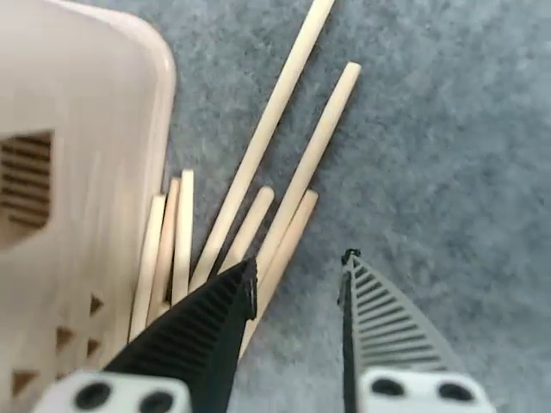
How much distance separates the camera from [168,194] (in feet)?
0.452

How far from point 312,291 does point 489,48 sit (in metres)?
0.098

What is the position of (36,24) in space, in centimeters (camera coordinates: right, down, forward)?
(-4.7, -3.5, 7.6)

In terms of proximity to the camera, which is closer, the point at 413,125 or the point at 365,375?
the point at 365,375

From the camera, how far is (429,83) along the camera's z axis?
0.120 meters

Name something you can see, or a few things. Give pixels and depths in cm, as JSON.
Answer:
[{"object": "grey mat", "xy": [447, 128], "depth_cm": 12.3}, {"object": "loose chopsticks", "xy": [262, 203], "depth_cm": 13.6}, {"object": "basket", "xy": [77, 172], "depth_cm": 9.3}]

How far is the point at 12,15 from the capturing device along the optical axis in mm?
70

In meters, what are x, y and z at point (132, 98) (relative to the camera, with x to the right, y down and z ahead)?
(-0.041, -0.030, 0.112)

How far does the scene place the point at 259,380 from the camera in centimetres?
16.1

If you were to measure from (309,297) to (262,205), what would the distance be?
4.1 centimetres

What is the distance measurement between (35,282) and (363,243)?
0.099 metres

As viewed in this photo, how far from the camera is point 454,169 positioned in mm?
126

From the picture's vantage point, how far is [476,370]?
5.69 inches

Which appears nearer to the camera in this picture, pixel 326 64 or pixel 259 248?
pixel 326 64

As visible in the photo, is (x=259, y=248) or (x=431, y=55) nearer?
(x=431, y=55)

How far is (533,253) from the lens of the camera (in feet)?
0.425

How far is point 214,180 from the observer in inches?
5.50

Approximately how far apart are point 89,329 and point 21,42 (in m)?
0.081
